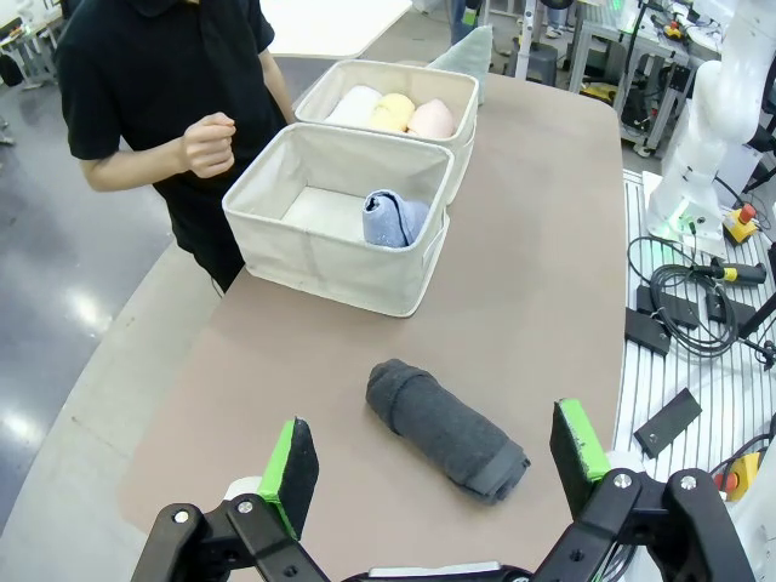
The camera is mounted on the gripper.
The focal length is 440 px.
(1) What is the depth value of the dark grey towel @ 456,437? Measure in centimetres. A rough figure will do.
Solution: 45 centimeters
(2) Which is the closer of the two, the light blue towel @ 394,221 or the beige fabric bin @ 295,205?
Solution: The light blue towel
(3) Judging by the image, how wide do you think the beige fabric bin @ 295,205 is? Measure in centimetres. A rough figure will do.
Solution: 31 centimeters
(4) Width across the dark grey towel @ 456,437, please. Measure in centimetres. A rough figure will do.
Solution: 7 centimeters
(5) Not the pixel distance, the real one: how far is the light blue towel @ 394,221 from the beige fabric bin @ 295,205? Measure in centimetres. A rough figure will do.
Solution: 25 centimeters
